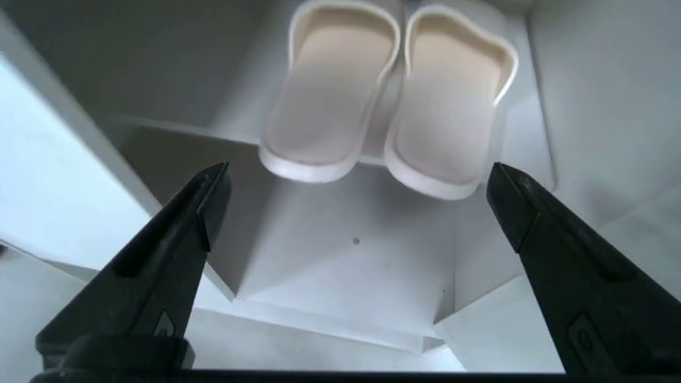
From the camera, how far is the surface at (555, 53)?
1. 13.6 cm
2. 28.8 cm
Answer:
2. 28.8 cm
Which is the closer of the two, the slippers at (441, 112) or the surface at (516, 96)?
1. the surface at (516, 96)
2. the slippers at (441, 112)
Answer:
2. the slippers at (441, 112)
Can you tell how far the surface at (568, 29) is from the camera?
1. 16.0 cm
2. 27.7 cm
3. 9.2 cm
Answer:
2. 27.7 cm
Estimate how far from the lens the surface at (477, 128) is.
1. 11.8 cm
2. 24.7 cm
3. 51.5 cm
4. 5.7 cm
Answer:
2. 24.7 cm
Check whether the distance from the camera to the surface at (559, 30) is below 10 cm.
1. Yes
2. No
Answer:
2. No
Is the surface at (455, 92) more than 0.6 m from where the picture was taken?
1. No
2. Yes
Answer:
1. No
